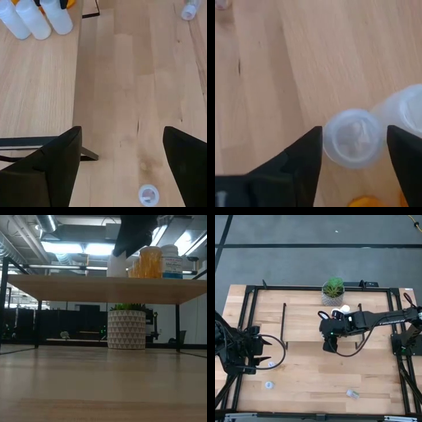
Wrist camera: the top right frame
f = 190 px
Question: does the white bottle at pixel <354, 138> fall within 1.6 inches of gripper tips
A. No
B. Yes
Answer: B. Yes

